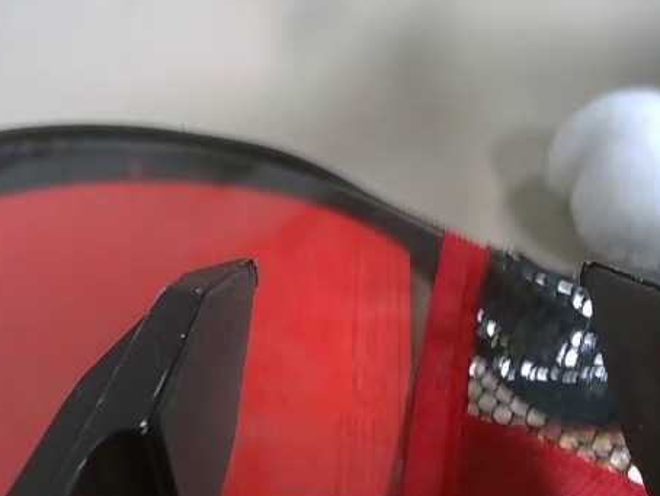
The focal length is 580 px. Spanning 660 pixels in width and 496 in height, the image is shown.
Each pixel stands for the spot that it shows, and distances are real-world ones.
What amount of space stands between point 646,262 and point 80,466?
0.495 ft

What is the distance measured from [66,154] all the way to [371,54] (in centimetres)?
13.1

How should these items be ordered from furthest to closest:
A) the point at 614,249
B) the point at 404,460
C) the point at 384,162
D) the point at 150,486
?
the point at 384,162, the point at 614,249, the point at 404,460, the point at 150,486

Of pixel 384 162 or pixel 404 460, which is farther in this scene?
pixel 384 162

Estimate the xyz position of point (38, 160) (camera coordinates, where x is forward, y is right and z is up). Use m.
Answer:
(0.170, -0.084, 0.025)

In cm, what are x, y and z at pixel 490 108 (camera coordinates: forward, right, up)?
(22.1, 6.3, 5.5)

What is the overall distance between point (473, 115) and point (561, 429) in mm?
136

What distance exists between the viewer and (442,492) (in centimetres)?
10.7

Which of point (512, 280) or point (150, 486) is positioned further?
point (512, 280)

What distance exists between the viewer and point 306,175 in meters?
0.166

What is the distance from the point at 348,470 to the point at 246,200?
80 millimetres

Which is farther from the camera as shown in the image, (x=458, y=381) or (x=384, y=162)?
(x=384, y=162)

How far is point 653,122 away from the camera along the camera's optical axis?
157mm

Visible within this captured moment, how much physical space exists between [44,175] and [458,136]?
137mm

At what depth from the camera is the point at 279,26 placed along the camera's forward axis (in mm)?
255

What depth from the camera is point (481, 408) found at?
11.8cm

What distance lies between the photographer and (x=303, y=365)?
5.07 inches

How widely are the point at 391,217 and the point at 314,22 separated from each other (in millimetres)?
144

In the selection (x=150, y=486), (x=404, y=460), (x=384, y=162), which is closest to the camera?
(x=150, y=486)

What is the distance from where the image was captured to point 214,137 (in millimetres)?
176

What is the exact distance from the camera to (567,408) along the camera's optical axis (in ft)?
0.387

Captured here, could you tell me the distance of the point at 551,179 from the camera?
0.189m

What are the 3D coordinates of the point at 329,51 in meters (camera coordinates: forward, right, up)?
(0.243, 0.000, 0.084)
